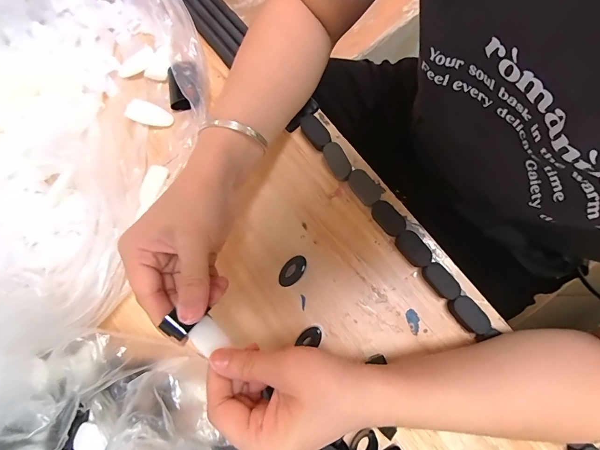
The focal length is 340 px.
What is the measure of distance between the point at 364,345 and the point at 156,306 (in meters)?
0.185

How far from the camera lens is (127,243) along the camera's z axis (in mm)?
234

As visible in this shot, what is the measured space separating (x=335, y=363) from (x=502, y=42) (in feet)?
0.763

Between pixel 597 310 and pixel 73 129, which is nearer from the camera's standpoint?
pixel 73 129

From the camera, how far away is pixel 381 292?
1.040 feet

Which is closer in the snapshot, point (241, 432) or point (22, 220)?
point (241, 432)

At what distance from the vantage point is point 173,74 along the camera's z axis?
0.356 m

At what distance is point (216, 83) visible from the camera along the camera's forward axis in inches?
15.09

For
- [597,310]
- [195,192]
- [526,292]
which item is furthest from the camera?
[526,292]

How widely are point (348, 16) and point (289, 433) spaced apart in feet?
1.171

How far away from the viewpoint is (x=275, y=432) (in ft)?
0.627

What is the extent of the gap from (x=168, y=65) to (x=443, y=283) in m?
0.363

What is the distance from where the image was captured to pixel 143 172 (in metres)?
0.357

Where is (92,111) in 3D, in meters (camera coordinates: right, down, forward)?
(-0.222, -0.122, 0.375)

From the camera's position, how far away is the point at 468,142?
11.97 inches

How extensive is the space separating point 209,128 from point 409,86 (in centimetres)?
35.0

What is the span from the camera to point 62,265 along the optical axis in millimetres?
338

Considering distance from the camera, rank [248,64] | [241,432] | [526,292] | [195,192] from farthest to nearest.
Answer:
[526,292] > [248,64] > [195,192] > [241,432]

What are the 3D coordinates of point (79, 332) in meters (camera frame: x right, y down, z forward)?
(-0.178, 0.088, 0.284)

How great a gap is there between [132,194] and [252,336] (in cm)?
18.6

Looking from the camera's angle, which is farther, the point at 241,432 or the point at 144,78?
the point at 144,78

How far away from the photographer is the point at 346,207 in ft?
1.105

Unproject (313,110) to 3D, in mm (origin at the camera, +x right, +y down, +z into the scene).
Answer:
(15, -119, 351)
